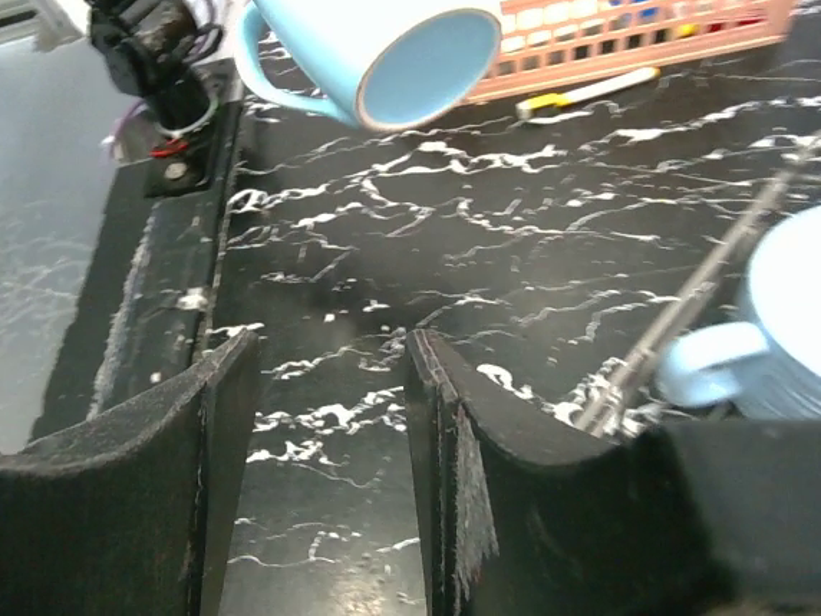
measured fingertip distance to the big blue cup at pixel <385, 13>	96 millimeters
